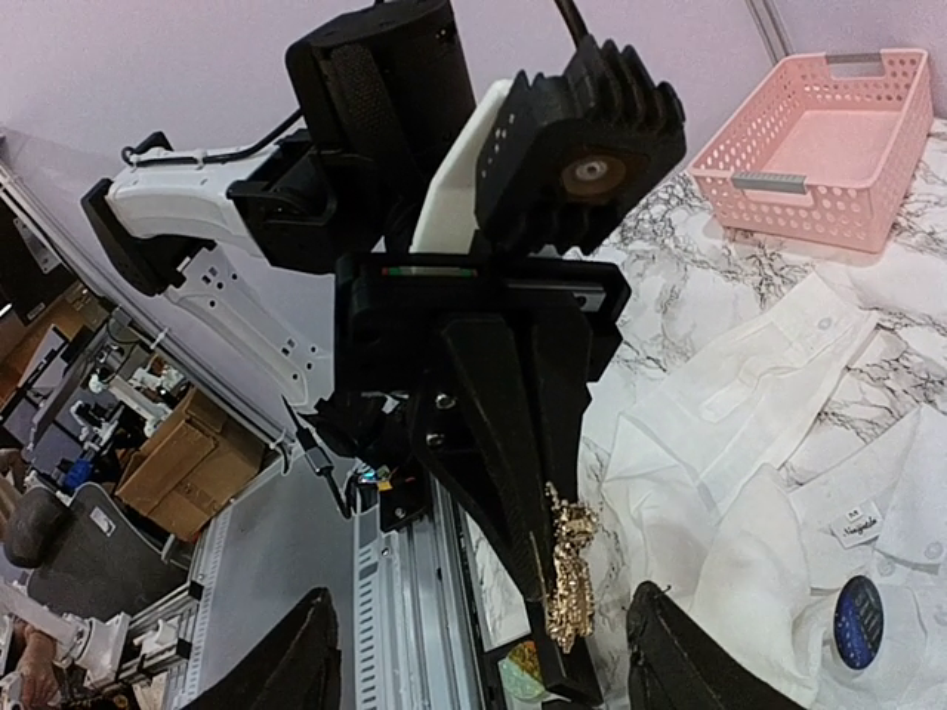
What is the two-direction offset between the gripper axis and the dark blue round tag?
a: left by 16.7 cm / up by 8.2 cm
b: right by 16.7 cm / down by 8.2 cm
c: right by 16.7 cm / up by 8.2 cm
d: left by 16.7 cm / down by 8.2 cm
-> b
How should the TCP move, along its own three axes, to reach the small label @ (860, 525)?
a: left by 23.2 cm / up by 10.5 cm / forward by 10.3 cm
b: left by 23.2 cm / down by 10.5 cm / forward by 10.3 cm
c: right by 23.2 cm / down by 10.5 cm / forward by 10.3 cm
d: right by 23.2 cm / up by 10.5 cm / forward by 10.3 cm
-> c
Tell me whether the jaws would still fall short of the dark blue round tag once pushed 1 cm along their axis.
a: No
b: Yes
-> b
